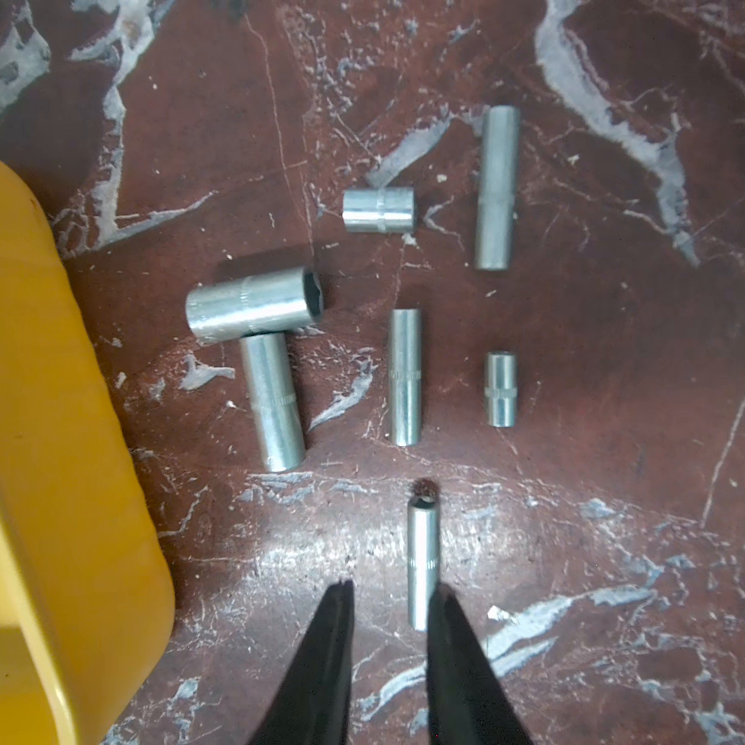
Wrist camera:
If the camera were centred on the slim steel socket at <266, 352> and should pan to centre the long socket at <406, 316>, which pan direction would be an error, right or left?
left
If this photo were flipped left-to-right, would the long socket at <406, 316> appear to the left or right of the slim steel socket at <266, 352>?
left
